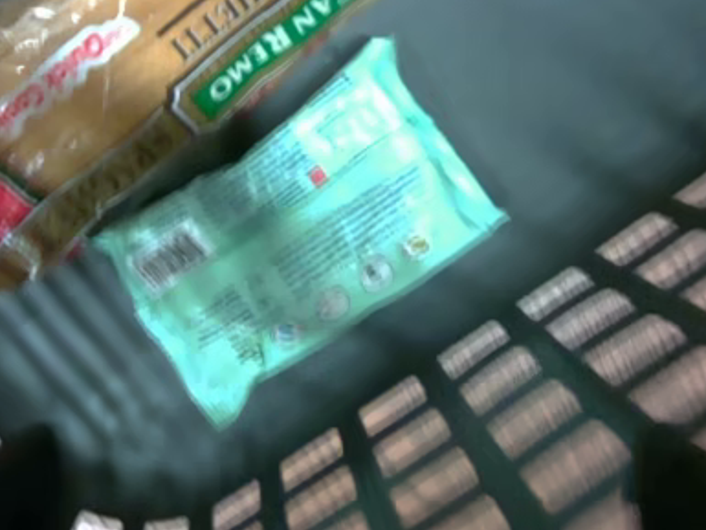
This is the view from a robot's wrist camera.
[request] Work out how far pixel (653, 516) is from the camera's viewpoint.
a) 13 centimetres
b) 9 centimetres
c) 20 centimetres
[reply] b)
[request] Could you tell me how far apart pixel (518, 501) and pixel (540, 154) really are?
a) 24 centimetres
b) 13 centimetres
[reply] b)
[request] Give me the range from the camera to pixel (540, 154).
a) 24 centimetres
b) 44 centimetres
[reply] a)
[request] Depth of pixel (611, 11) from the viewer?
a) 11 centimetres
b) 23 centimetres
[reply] b)
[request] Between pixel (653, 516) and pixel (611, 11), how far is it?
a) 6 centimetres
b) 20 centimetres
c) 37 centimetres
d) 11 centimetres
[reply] b)
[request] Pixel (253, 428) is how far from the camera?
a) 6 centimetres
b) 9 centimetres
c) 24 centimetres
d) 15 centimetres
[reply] c)
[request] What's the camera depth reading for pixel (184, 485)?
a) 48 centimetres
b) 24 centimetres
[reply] b)
